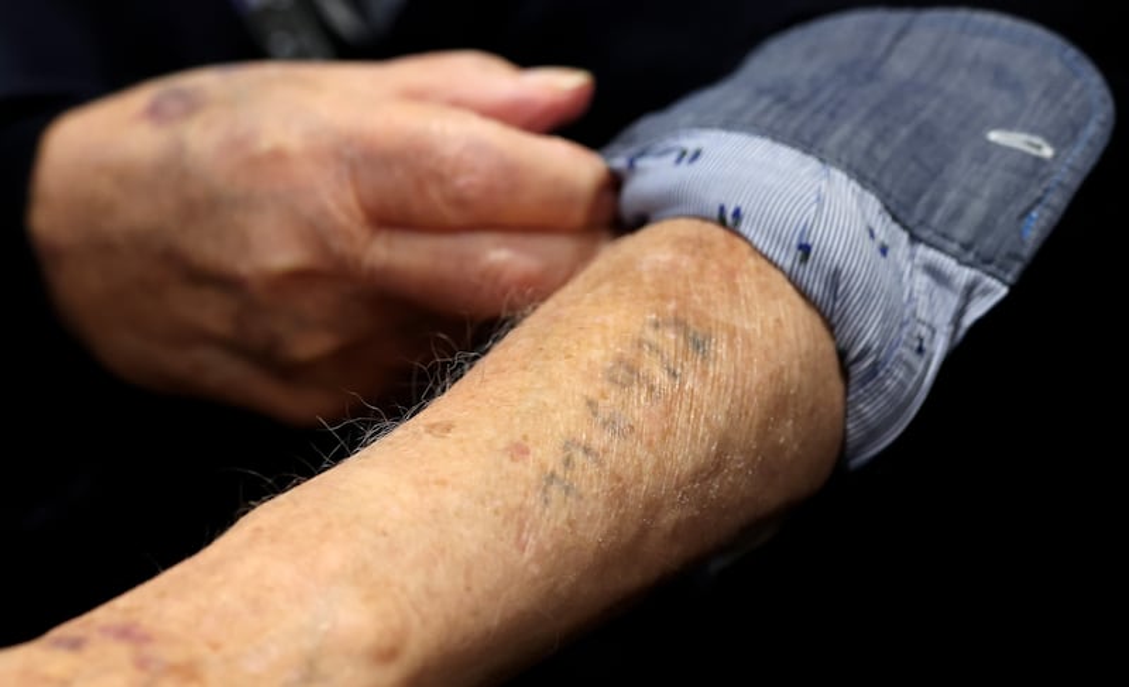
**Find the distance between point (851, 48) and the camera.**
50.7cm.

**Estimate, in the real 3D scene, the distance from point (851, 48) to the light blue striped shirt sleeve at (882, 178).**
5.9cm.

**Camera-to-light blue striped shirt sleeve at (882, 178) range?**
46.7cm.

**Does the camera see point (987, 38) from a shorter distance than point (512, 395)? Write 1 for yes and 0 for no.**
0

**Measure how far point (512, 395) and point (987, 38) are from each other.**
19.6cm.

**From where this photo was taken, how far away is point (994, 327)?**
47.5cm.

